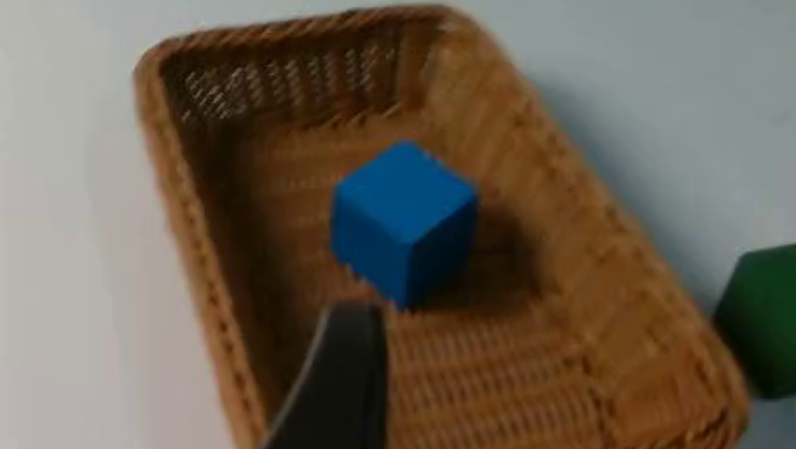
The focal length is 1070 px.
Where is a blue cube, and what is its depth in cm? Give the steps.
Pixel: (404, 219)
Endpoints: (359, 276), (448, 166)
Size in the image = sqrt((448 - 359)^2 + (276 - 166)^2) = 141 px
Physical size ≈ 6.8 cm
Distance from the camera = focal length * physical size / size in the image = 1070 * 6.8 / 141 = 51.6 cm
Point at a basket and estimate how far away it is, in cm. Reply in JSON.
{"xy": [297, 28], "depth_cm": 59.1}
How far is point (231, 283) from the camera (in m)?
0.50
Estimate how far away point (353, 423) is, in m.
0.08
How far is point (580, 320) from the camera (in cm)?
50.3
